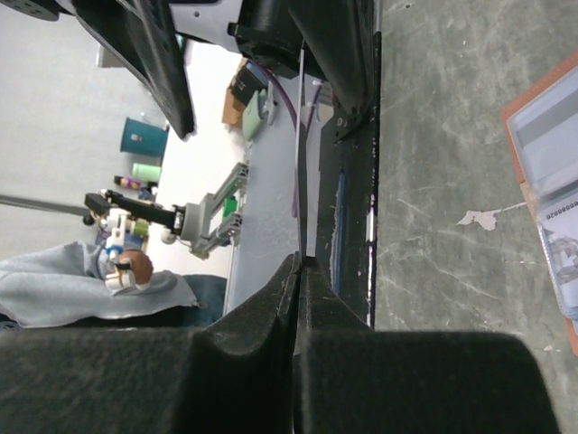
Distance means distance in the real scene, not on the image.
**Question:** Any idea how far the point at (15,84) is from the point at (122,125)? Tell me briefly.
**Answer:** I get 2.1 ft.

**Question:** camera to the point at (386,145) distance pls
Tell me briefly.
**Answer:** 1.3 ft.

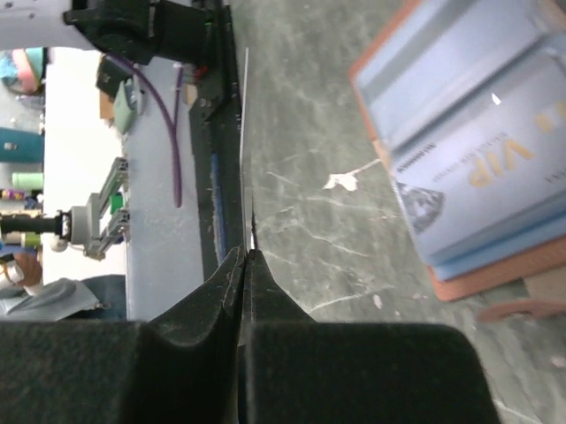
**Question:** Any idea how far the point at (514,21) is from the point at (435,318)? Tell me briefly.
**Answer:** I get 0.5 ft.

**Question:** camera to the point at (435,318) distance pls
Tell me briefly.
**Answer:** 0.7 ft.

